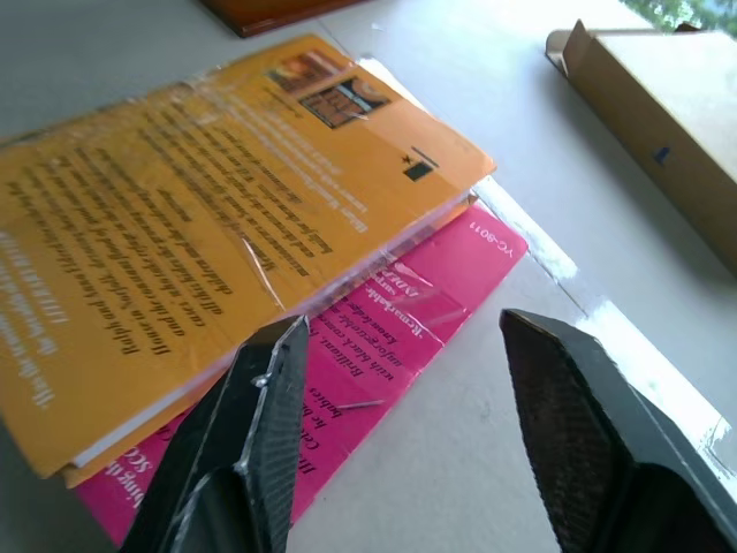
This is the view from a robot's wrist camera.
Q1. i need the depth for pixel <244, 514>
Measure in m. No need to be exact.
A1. 0.06

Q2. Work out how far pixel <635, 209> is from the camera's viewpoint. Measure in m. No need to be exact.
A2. 0.33

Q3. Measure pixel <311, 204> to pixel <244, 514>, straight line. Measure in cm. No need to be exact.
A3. 16

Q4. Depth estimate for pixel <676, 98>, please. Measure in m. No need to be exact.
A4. 0.34

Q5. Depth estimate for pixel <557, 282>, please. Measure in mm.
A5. 275

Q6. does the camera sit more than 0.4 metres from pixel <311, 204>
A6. nope

